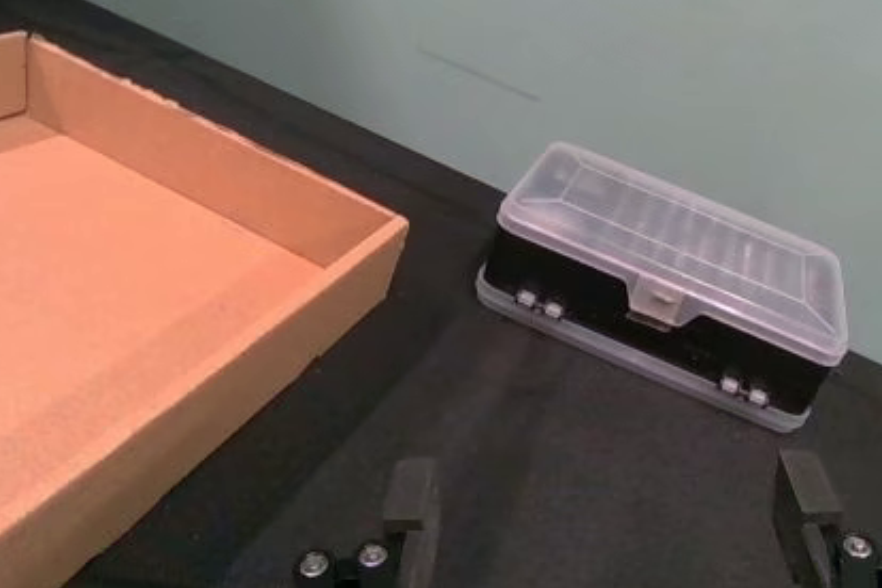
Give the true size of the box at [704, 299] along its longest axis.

15 centimeters

